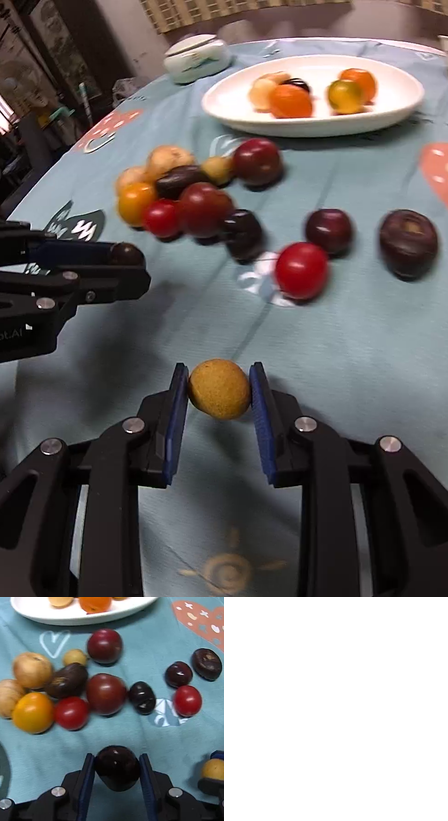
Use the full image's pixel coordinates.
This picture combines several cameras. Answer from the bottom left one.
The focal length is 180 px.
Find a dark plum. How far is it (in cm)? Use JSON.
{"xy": [117, 771], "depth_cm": 10.7}
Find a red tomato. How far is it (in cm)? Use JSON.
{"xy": [188, 700], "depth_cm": 16.5}
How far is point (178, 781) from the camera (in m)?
0.154
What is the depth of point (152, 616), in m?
0.238
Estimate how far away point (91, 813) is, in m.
0.139
